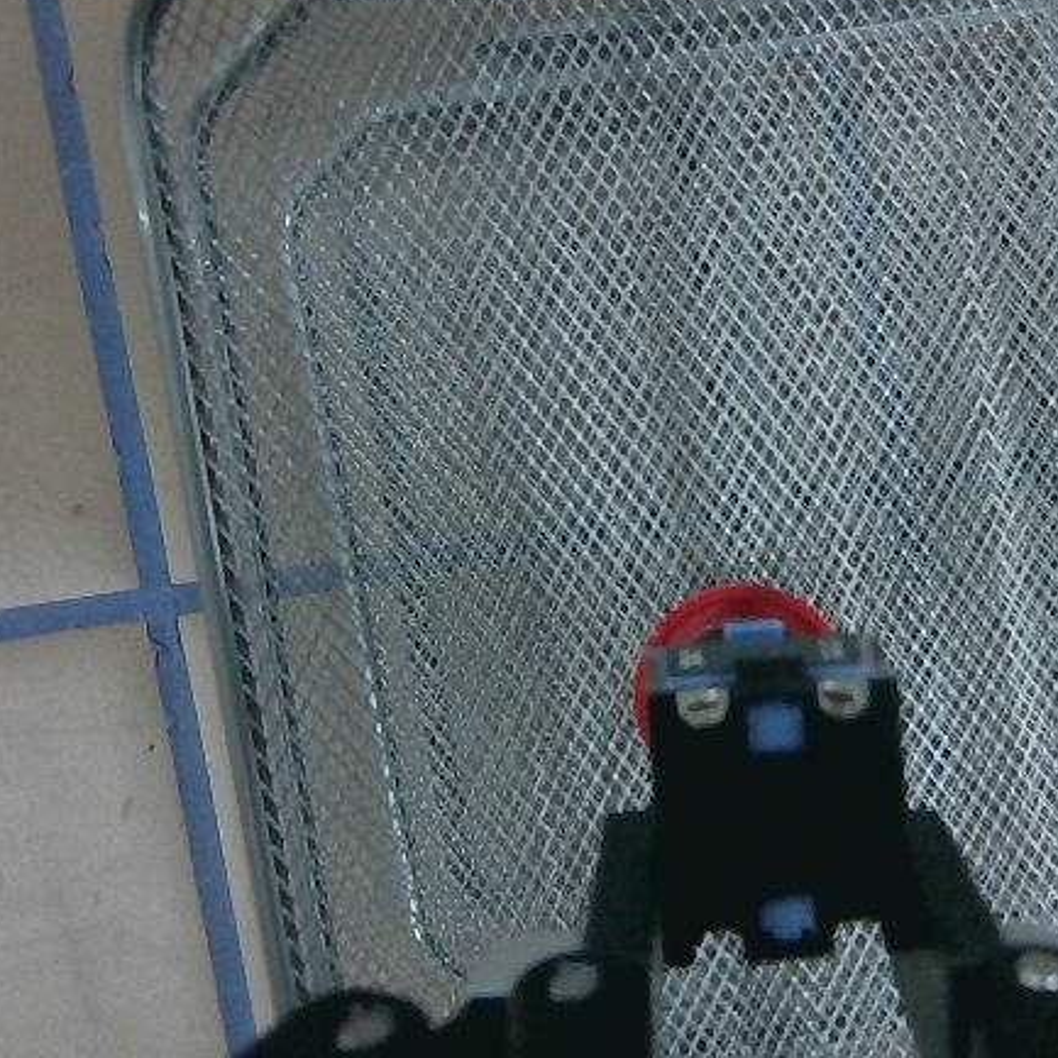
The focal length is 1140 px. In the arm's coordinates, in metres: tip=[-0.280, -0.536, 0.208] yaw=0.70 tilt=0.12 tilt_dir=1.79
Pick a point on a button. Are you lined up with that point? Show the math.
Button: at (761, 741)
Spot straight below the gripper: (772, 881)
Gap right in the image: about -0.004 m
Gap up in the image: about 0.027 m
Image right, in the arm's axes = (cos(yaw), sin(yaw)) = (cos(0.70), sin(0.70)) = (0.765, 0.644)
Image up, in the arm's axes = (-sin(yaw), cos(yaw)) = (-0.644, 0.765)
Move = gap right * image right + gap up * image up = -0.004 * (0.765, 0.644) + 0.027 * (-0.644, 0.765) = (-0.020, 0.018) m
Target = tip + move = (-0.280, -0.536) + (-0.020, 0.018) = (-0.300, -0.518) m
Length of the move = sqrt((-0.020)^2 + 0.018^2) = 0.027 m
Lined up (within 0.02 m)? 0.027 >= 0.02, so no
